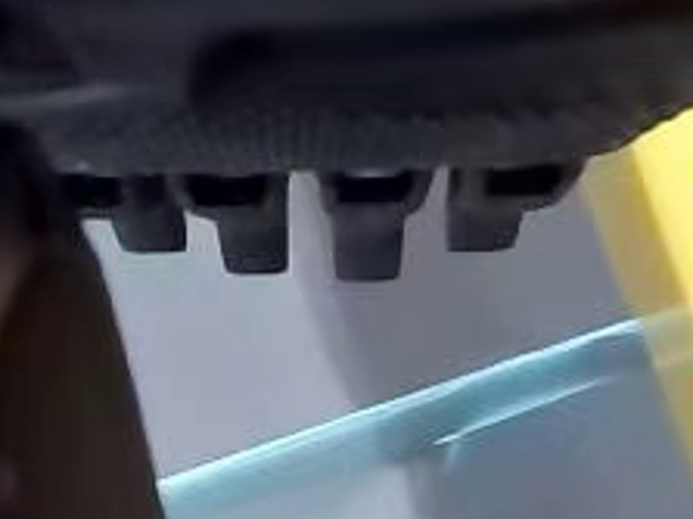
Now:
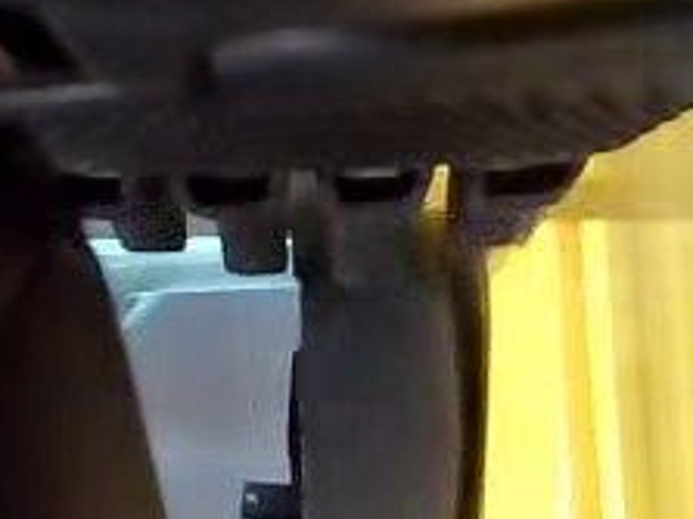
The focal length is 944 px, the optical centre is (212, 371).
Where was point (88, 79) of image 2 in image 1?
on the gripper
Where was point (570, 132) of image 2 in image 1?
on the gripper
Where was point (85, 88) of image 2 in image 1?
on the gripper
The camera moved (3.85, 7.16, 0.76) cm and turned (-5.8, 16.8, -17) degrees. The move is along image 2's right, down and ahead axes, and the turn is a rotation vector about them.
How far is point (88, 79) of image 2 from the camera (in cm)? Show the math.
In image 1: it moves with the camera, so can't triangulate
Depth ≈ 6.3 cm
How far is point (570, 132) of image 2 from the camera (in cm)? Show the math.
In image 1: it moves with the camera, so can't triangulate
Depth ≈ 7.1 cm
